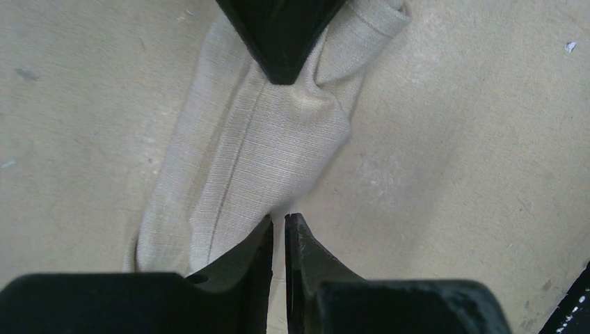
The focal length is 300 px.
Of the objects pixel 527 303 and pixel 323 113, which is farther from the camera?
pixel 527 303

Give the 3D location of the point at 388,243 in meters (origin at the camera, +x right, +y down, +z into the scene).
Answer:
(0.058, 0.049, 0.196)

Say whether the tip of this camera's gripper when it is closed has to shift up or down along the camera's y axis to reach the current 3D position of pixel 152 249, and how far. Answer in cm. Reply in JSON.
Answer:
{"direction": "down", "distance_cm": 2.3}

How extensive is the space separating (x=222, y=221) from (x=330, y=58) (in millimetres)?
97

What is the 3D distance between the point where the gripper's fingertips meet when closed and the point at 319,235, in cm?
5.1

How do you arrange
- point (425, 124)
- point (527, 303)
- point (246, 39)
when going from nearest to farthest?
point (246, 39) < point (425, 124) < point (527, 303)

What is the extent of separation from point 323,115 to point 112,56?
0.11 metres

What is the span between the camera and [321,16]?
0.12 meters

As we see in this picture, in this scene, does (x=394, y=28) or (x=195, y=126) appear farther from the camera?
(x=195, y=126)

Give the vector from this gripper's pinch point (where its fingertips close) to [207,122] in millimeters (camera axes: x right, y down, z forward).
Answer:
(-40, -50, 8)

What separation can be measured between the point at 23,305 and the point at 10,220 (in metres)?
0.21

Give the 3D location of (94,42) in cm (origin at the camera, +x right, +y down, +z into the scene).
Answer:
(-10.4, -6.5, 15.0)

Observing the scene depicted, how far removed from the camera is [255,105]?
146 millimetres

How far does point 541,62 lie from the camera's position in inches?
6.45

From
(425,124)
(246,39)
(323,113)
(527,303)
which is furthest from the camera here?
(527,303)

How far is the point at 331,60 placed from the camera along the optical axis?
5.41 inches

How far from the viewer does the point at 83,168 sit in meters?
0.17

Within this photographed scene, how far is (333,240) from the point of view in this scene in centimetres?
19.3

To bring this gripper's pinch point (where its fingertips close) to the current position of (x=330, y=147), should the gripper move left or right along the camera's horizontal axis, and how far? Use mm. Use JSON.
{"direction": "right", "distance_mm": 23}

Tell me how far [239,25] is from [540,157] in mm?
191

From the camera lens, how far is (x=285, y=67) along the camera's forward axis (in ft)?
0.44

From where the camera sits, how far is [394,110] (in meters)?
0.17

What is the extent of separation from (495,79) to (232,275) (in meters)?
0.17

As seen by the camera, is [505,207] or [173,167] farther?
[505,207]

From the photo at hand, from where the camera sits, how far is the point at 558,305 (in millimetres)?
220

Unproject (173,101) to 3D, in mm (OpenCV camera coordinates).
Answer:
(-68, -37, 161)

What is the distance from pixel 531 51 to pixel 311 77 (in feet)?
0.41
